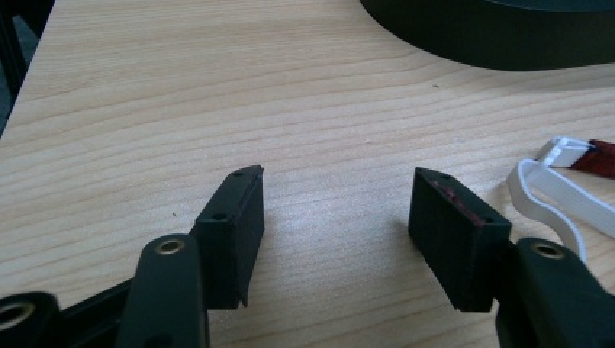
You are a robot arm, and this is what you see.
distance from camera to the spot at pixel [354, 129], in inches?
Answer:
5.1in.
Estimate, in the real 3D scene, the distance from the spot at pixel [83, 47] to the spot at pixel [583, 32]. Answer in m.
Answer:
0.229m.
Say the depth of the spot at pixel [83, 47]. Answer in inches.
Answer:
6.1in.
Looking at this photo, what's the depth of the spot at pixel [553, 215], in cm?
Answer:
9.6cm.
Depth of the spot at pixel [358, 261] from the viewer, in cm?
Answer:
10.2cm.
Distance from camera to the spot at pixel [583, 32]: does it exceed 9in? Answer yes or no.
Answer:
No.
